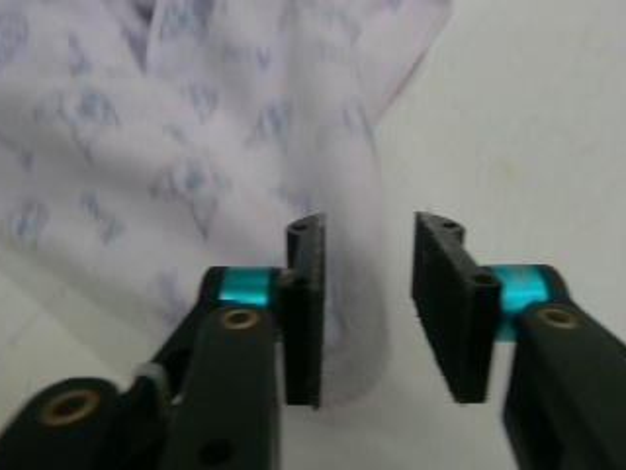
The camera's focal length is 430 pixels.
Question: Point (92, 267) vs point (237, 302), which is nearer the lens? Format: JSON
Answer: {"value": "point (237, 302)"}

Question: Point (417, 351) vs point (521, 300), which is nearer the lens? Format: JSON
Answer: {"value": "point (521, 300)"}

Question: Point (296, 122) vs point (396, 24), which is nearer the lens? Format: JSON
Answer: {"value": "point (296, 122)"}

